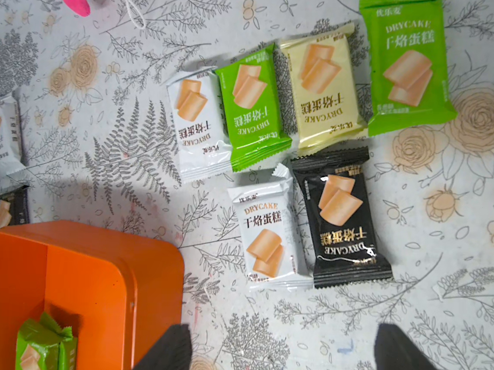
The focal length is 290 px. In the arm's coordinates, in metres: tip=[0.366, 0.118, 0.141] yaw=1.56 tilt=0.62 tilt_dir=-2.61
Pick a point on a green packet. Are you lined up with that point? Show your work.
Green packet: pixel (404, 15)
Where the gripper would land, going straight down: (341, 264)
Offset right in the image ≈ 0.042 m
Offset up in the image ≈ 0.148 m
Image right, in the arm's axes = (cos(yaw), sin(yaw)) = (cos(1.56), sin(1.56)) = (0.011, 1.000)
Image up, in the arm's axes = (-sin(yaw), cos(yaw)) = (-1.000, 0.011)
Move = offset right × image right + offset up × image up = 0.042 × (0.011, 1.000) + 0.148 × (-1.000, 0.011) = (-0.148, 0.044) m
Goal = tip + move = (0.366, 0.118) + (-0.148, 0.044) = (0.218, 0.162) m
Distance to move = √((-0.148)² + 0.044²) = 0.154 m
Lined up (within 0.02 m)? 0.154 ≥ 0.02, so no
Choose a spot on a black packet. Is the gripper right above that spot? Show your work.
Black packet: pixel (349, 259)
Where the gripper would land, going straight down: (341, 264)
Offset right in the image ≈ 0.005 m
Offset up in the image ≈ 0.003 m
Image right, in the arm's axes = (cos(yaw), sin(yaw)) = (cos(1.56), sin(1.56)) = (0.011, 1.000)
Image up, in the arm's axes = (-sin(yaw), cos(yaw)) = (-1.000, 0.011)
Move = offset right × image right + offset up × image up = 0.005 × (0.011, 1.000) + 0.003 × (-1.000, 0.011) = (-0.003, 0.005) m
Goal = tip + move = (0.366, 0.118) + (-0.003, 0.005) = (0.363, 0.123) m
Distance to move = √((-0.003)² + 0.005²) = 0.006 m
Lined up (within 0.02 m)? 0.006 < 0.02, so yes
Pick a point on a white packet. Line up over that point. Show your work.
White packet: pixel (204, 143)
Where the gripper would land, going straight down: (341, 264)
Offset right in the image ≈ -0.110 m
Offset up in the image ≈ 0.081 m
Image right, in the arm's axes = (cos(yaw), sin(yaw)) = (cos(1.56), sin(1.56)) = (0.011, 1.000)
Image up, in the arm's axes = (-sin(yaw), cos(yaw)) = (-1.000, 0.011)
Move = offset right × image right + offset up × image up = -0.110 × (0.011, 1.000) + 0.081 × (-1.000, 0.011) = (-0.082, -0.109) m
Goal = tip + move = (0.366, 0.118) + (-0.082, -0.109) = (0.284, 0.009) m
Distance to move = √((-0.082)² + (-0.109)²) = 0.136 m
Lined up before the move (within 0.02 m)? 0.136 ≥ 0.02, so no
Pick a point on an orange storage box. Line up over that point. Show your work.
Orange storage box: pixel (102, 277)
Where the gripper would land, going straight down: (341, 264)
Offset right in the image ≈ -0.242 m
Offset up in the image ≈ -0.036 m
Image right, in the arm's axes = (cos(yaw), sin(yaw)) = (cos(1.56), sin(1.56)) = (0.011, 1.000)
Image up, in the arm's axes = (-sin(yaw), cos(yaw)) = (-1.000, 0.011)
Move = offset right × image right + offset up × image up = -0.242 × (0.011, 1.000) + (-0.036) × (-1.000, 0.011) = (0.033, -0.242) m
Goal = tip + move = (0.366, 0.118) + (0.033, -0.242) = (0.399, -0.124) m
Distance to move = √(0.033² + (-0.242)²) = 0.244 m
Lined up before the move (within 0.02 m)? 0.244 ≥ 0.02, so no
